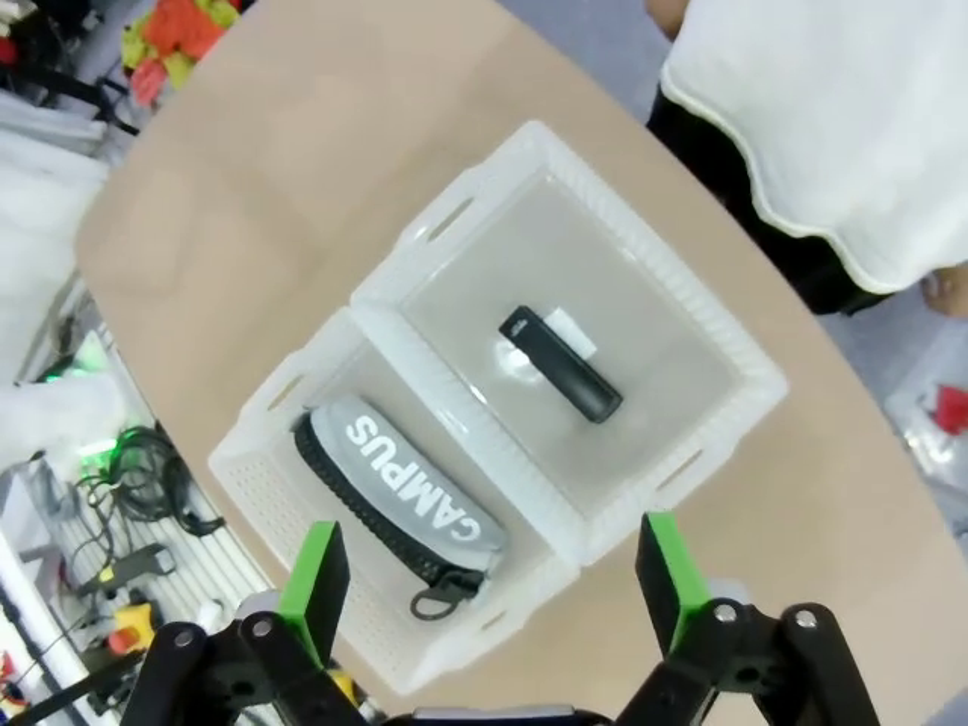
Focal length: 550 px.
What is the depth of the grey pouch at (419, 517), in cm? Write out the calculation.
Actual size ≈ 20.4 cm
Opposite edges: (337, 400), (474, 595)
Size in pixels = √((474 − 337)² + (595 − 400)²) = 238 px
Distance from the camera = focal length × actual size / size in pixels = 550 × 20.4 / 238 = 47.1 cm
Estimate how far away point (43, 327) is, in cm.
160.8
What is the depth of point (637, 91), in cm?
122.0
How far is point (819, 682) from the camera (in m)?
0.066
